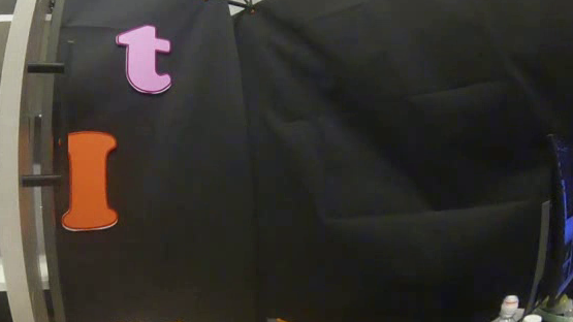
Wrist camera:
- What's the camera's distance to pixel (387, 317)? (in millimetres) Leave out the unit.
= 862
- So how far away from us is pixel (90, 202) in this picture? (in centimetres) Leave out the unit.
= 76.1
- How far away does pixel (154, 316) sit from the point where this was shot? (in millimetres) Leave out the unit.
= 882
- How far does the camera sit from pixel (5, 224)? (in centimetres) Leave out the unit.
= 14.3
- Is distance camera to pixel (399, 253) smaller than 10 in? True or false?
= False
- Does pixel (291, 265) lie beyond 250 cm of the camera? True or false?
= False
